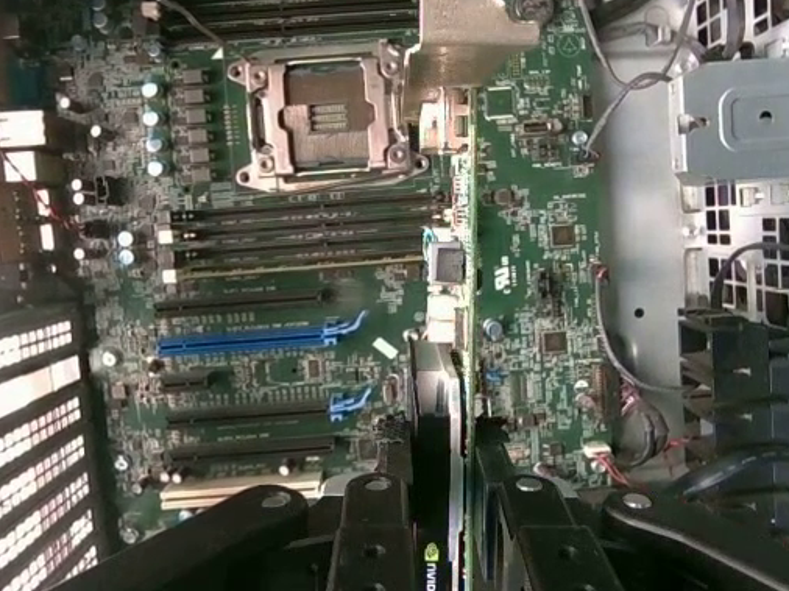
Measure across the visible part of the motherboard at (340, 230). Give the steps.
Physical size ≈ 28.2 cm
Opposite edges: (72, 258), (597, 204)
Size in pixels = sqrt((597 - 72)^2 + (258 - 204)^2) = 528 px
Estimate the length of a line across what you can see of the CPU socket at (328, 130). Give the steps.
Physical size ≈ 7.3 cm
Opposite edges: (320, 45), (333, 182)
Size in pixels = sqrt((333 - 320)^2 + (182 - 45)^2) = 138 px
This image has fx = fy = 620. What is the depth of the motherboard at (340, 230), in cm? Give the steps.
Distance from the camera = focal length * physical size / size in pixels = 620 * 28.2 / 528 = 33.1 cm
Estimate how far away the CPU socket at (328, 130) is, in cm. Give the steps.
Distance from the camera = focal length * physical size / size in pixels = 620 * 7.3 / 138 = 32.8 cm
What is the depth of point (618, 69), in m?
0.347
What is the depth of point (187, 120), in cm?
32.2
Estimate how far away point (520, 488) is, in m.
0.108
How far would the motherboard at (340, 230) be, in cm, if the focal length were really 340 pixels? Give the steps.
Distance from the camera = focal length * physical size / size in pixels = 340 * 28.2 / 528 = 18.2 cm
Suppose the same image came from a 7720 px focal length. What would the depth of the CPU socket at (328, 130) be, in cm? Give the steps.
Distance from the camera = focal length * physical size / size in pixels = 7720 * 7.3 / 138 = 408.4 cm
